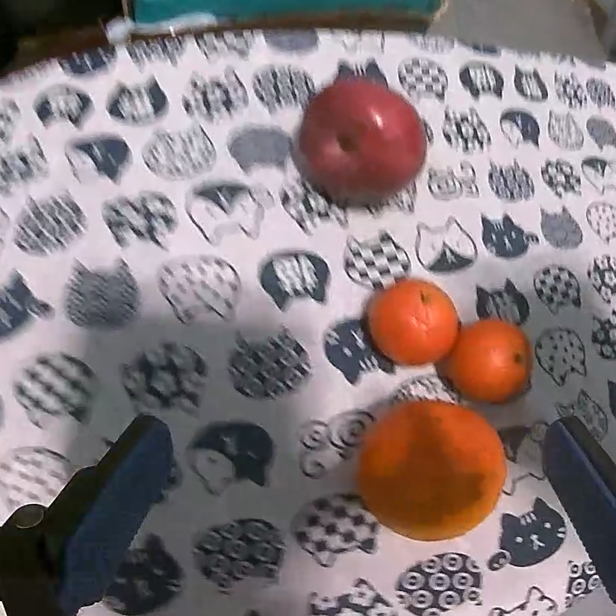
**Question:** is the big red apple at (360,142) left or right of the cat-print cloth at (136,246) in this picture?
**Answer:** right

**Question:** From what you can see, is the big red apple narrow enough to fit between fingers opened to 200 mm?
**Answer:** yes

